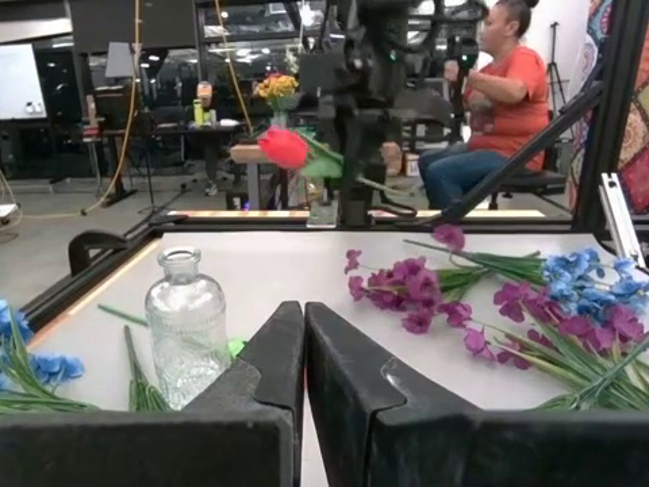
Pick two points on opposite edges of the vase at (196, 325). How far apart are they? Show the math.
Physical size ≈ 6.1 cm
Opposite edges: (150, 332), (225, 321)
Size in pixels = √((225 - 150)² + (332 - 321)²) = 76 px
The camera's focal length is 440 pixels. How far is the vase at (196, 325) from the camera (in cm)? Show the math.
Depth = focal length × physical size / size in pixels = 440 × 6.1 / 76 = 35.3 cm
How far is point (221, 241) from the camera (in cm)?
75.5
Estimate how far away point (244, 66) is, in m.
4.519
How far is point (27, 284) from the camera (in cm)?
280.8
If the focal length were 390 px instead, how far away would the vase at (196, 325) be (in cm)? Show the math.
Depth = focal length × physical size / size in pixels = 390 × 6.1 / 76 = 31.3 cm
